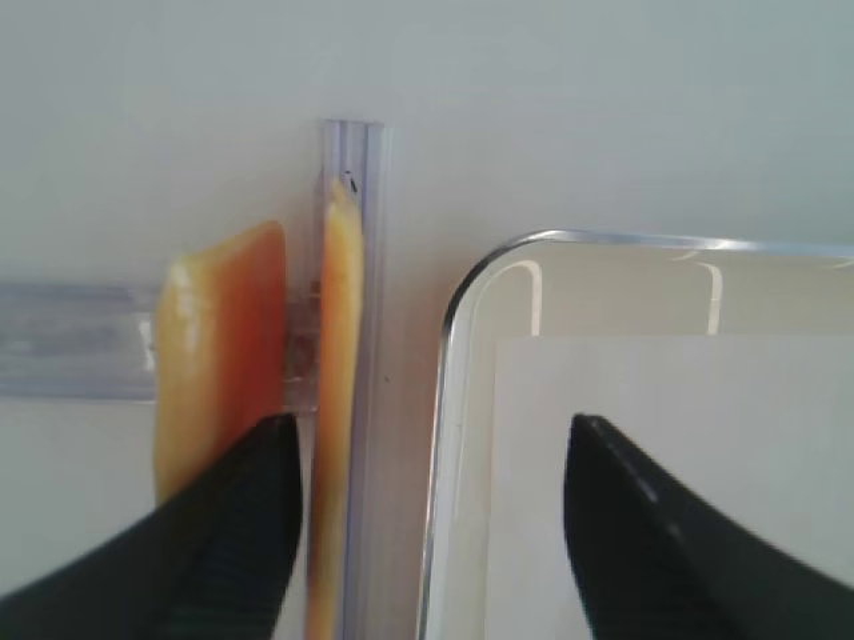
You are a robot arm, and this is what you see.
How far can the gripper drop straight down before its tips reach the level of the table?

Roughly 0.080m.

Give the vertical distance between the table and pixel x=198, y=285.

Roughly 0.096m.

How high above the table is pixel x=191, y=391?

Roughly 0.099m.

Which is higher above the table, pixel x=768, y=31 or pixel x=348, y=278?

Pixel x=348, y=278.

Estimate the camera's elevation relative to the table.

Roughly 0.189m.

